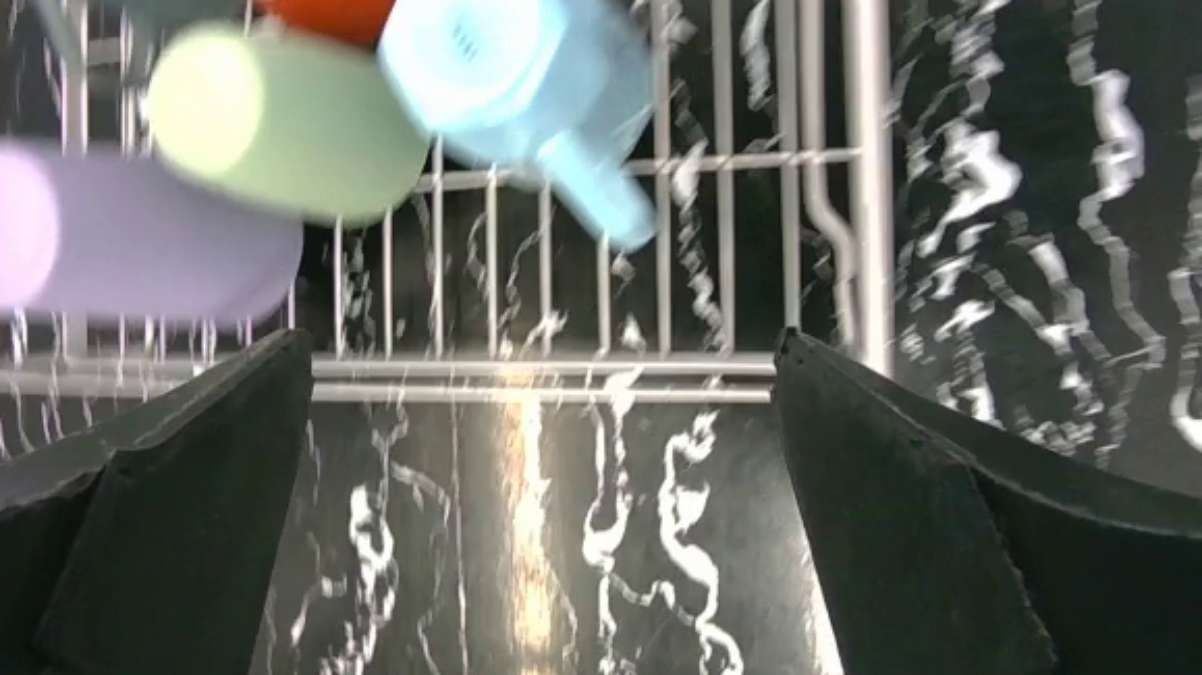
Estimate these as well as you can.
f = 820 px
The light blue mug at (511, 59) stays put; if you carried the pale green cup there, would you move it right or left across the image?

Right.

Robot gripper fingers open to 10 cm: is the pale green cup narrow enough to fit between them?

Yes.

